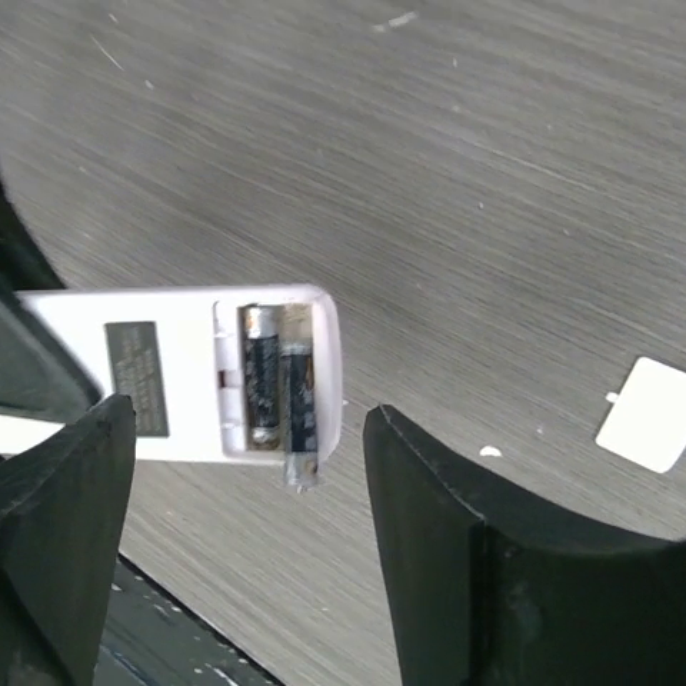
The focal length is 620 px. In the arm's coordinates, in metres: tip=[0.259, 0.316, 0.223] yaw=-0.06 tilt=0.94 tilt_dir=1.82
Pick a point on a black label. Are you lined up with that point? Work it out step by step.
Black label: at (137, 375)
Where the gripper would land if lowered straight down: (291, 403)
Error right in the image ~ -0.046 m
Error up in the image ~ 0.007 m
Image right, in the arm's axes = (cos(yaw), sin(yaw)) = (cos(-0.06), sin(-0.06)) = (0.998, -0.060)
Image up, in the arm's axes = (-sin(yaw), cos(yaw)) = (0.060, 0.998)
Move = error right * image right + error up * image up = -0.046 * (0.998, -0.060) + 0.007 * (0.060, 0.998) = (-0.045, 0.010) m
Target = tip + move = (0.259, 0.316) + (-0.045, 0.010) = (0.214, 0.326) m
Length of the move = sqrt((-0.045)**2 + 0.010**2) = 0.046 m
Lined up (within 0.02 m)? 0.046 >= 0.02, so no
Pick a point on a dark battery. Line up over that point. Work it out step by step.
Dark battery: at (259, 317)
Where the gripper would land if lowered straight down: (291, 403)
Error right in the image ~ -0.007 m
Error up in the image ~ 0.025 m
Image right, in the arm's axes = (cos(yaw), sin(yaw)) = (cos(-0.06), sin(-0.06)) = (0.998, -0.060)
Image up, in the arm's axes = (-sin(yaw), cos(yaw)) = (0.060, 0.998)
Move = error right * image right + error up * image up = -0.007 * (0.998, -0.060) + 0.025 * (0.060, 0.998) = (-0.005, 0.025) m
Target = tip + move = (0.259, 0.316) + (-0.005, 0.025) = (0.254, 0.341) m
Length of the move = sqrt((-0.005)**2 + 0.025**2) = 0.025 m
Lined up already (within 0.02 m)? 0.025 >= 0.02, so no
